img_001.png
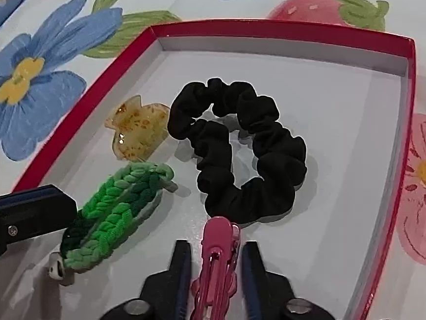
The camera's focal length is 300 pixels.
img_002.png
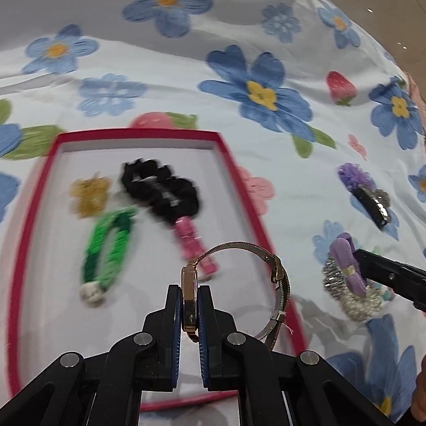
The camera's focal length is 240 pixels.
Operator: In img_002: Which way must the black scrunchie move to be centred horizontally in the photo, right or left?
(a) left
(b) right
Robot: (b)
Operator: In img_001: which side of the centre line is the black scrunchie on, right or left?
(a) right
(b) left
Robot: (a)
